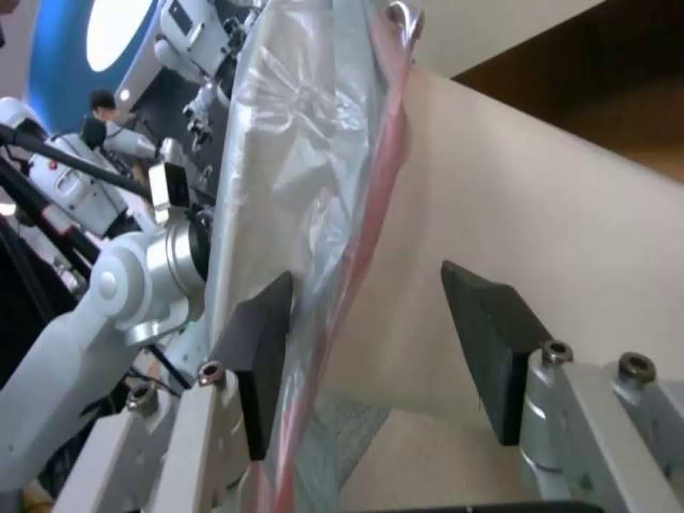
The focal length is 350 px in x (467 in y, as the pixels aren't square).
What's the camera depth reading for the spot at pixel (193, 236) (centimetres)? Number only.

37.2

Using depth, how far is the spot at pixel (159, 278) from the spot at pixel (415, 423) (centimetres)? Number only.

43.4

Is the spot at pixel (159, 278) at a shallower depth than the spot at pixel (234, 30)?

Yes

For the spot at pixel (174, 194) and the spot at pixel (492, 451), whose distance to the camera is larger?

spot at pixel (492, 451)

If you measured straight from the spot at pixel (193, 236) to the spot at pixel (492, 451) with a ruler, what would you get (centimetres)? Number only.

42.5

In this picture, how far from the camera is the spot at pixel (415, 423) (centimetres)? Number only.

58.5

